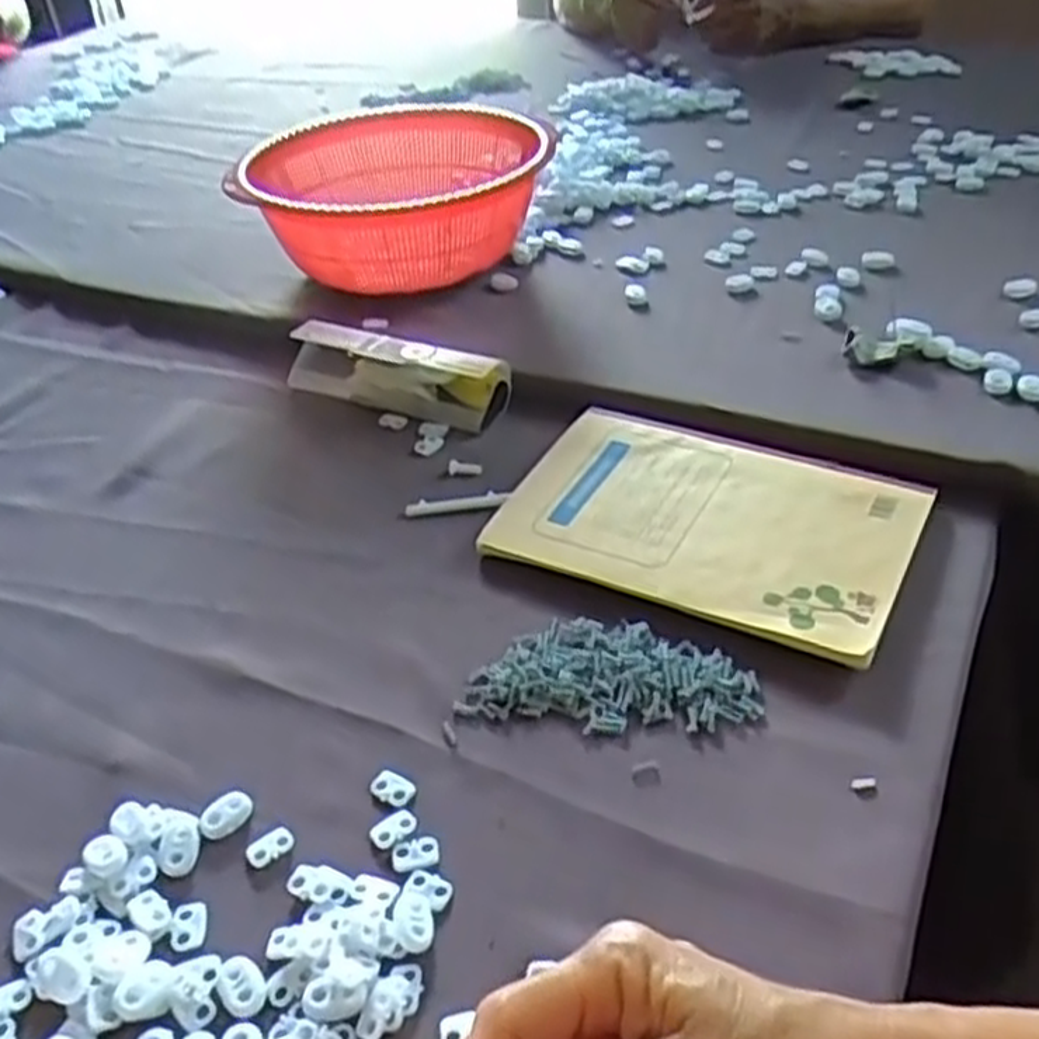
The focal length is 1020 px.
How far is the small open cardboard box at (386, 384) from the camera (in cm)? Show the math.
Opposite edges: (297, 354), (508, 401)
Actual size: about 14.2 cm
Size in the image = sqrt((508 - 297)^2 + (401 - 354)^2) = 216 px
Distance from the camera = focal length * actual size / size in the image = 1020 * 14.2 / 216 = 67.1 cm
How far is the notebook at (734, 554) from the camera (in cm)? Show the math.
Opposite edges: (527, 472), (902, 586)
Actual size: about 20.9 cm
Size in the image = sqrt((902 - 527)^2 + (586 - 472)^2) = 392 px
Distance from the camera = focal length * actual size / size in the image = 1020 * 20.9 / 392 = 54.4 cm
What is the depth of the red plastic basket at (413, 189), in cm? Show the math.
Opposite edges: (231, 195), (532, 195)
Actual size: about 23.2 cm
Size in the image = 532 - 231 = 301 px
Distance from the camera = focal length * actual size / size in the image = 1020 * 23.2 / 301 = 78.6 cm
